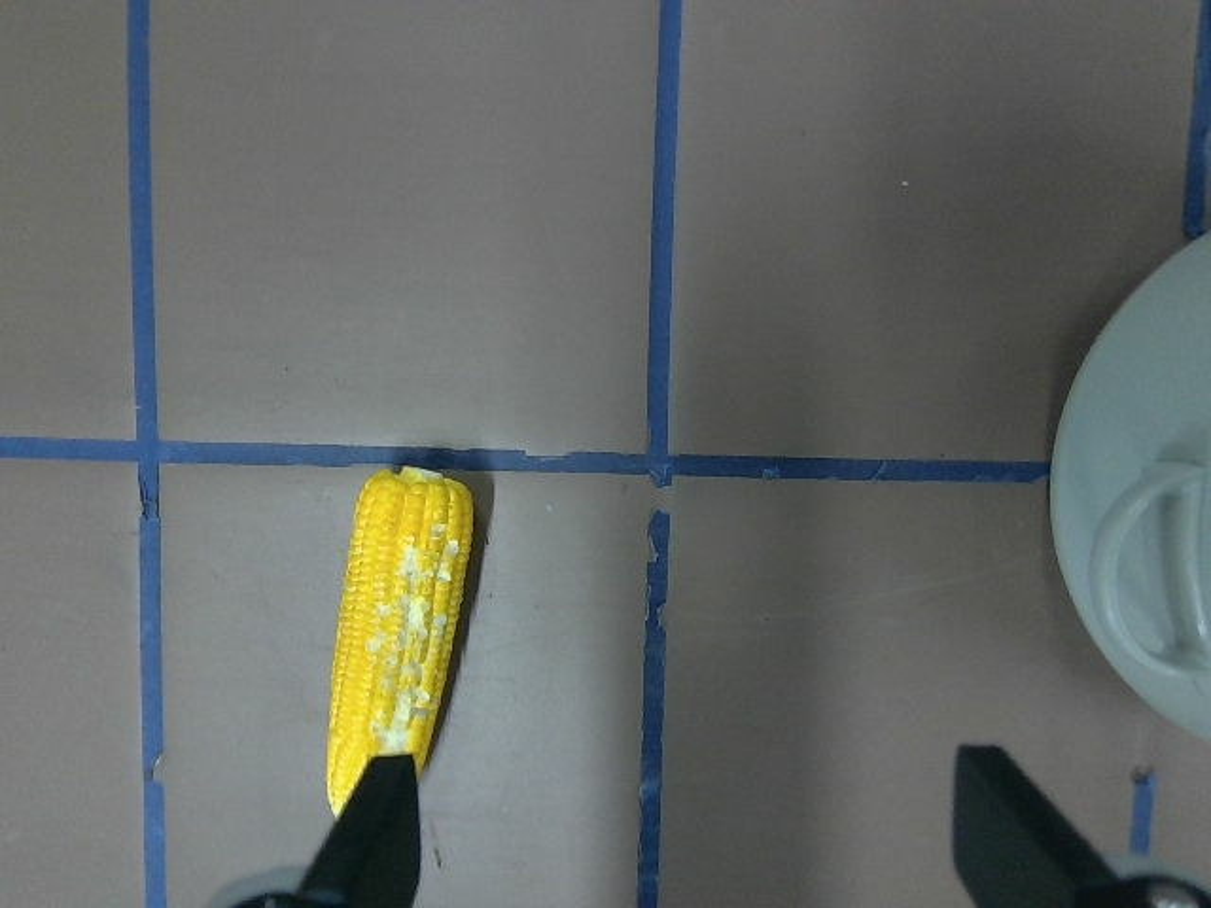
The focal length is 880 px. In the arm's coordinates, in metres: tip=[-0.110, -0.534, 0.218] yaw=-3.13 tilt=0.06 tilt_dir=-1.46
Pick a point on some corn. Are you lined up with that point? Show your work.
Corn: at (409, 547)
Where the gripper would land: (643, 566)
Gap right in the picture: about -0.093 m
Gap up in the picture: about 0.015 m
Picture right, in the arm's axes = (cos(yaw), sin(yaw)) = (cos(-3.13), sin(-3.13)) = (-1.000, -0.012)
Picture up, in the arm's axes = (-sin(yaw), cos(yaw)) = (0.012, -1.000)
Move = gap right * picture right + gap up * picture up = -0.093 * (-1.000, -0.012) + 0.015 * (0.012, -1.000) = (0.093, -0.014) m
Target = tip + move = (-0.110, -0.534) + (0.093, -0.014) = (-0.017, -0.548) m
Length of the move = sqrt(0.093^2 + (-0.014)^2) = 0.094 m
Lined up (within 0.02 m)? 0.094 >= 0.02, so no
